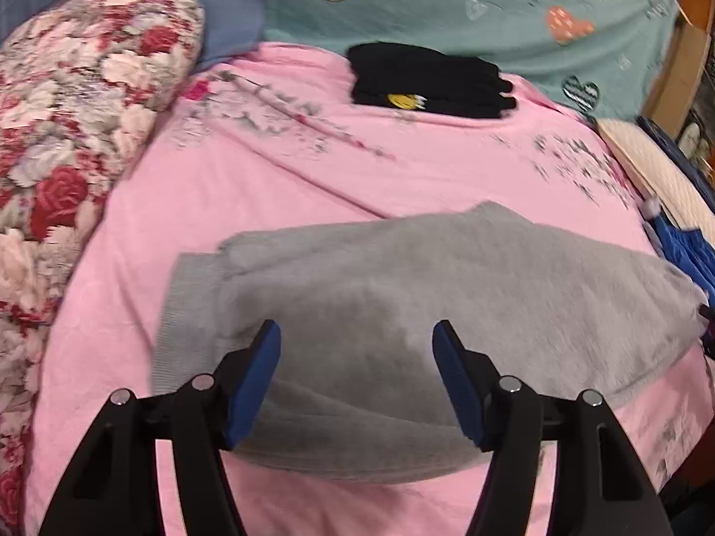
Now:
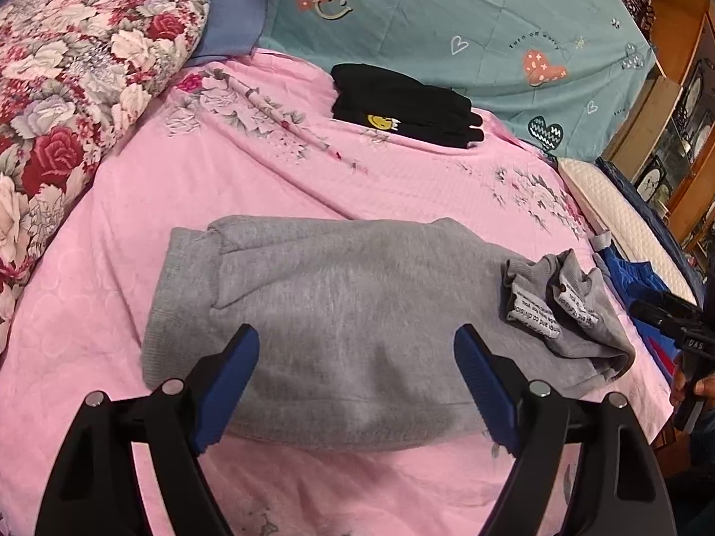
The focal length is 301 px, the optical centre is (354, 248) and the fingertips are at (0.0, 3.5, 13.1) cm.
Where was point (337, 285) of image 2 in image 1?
[357, 300]
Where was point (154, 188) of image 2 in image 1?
[166, 209]
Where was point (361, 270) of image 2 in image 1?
[385, 279]
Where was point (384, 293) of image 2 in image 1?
[415, 300]
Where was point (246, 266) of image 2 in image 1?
[252, 291]
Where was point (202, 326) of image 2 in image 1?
[211, 356]
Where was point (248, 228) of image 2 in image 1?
[256, 247]
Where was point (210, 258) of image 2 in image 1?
[215, 286]
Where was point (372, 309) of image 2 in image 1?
[398, 320]
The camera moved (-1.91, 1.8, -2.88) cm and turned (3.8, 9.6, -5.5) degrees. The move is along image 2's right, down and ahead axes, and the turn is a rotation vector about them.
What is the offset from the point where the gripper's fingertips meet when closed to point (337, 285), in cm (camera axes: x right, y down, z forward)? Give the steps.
Match in image 1: (357, 300)
Lens distortion: small
Corrected for the turn = (357, 300) rotated by (-3.8, -9.6, 5.5) degrees = (300, 319)
Disparity in x = 300 - 337 = -37 px
Pixels from centre = 300 - 354 = -54 px
Depth = (focal length * move right - pixels from centre * move ahead) / disparity = (301 * (-1.91) - (-54) * (-2.88)) / (-37) = (-574.91 - 155.52) / (-37) = -730.43 / (-37) = 19.7 cm
Right of the camera = (x - centre x) * depth / focal length = (337 - 354) * 19.7 / 301 = -1.1 cm
Down from the camera = (y - centre y) * depth / focal length = (285 - 248) * 19.7 / 301 = 2.4 cm
Offset = (right, down, depth) - fingertips = (-1.1, 2.4, 19.7) - (0.0, 3.5, 13.1) = (-1.1, -1.1, 6.6) cm
If I closed now, would that point be between the fingertips? no
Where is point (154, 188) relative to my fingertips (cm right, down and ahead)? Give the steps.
Match in image 1: (166, 209)
Lens distortion: too large to triangulate
Depth by eye ≈ 25.2 cm
Right of the camera ≈ -20.4 cm
Down from the camera ≈ -6.1 cm
Offset = (right, down, depth) - fingertips = (-20.4, -6.1, 25.2) - (0.0, 3.5, 13.1) = (-20.4, -9.6, 12.1) cm
If I closed now, would that point be between the fingertips? no
